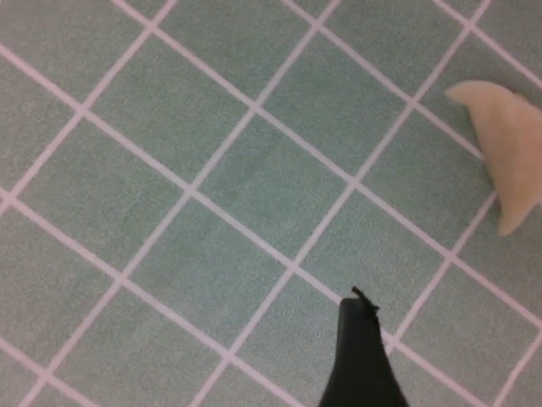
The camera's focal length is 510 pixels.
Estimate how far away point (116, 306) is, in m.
0.183
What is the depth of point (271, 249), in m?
0.191
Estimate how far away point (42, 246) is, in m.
0.181
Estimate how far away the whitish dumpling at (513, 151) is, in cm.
19.7
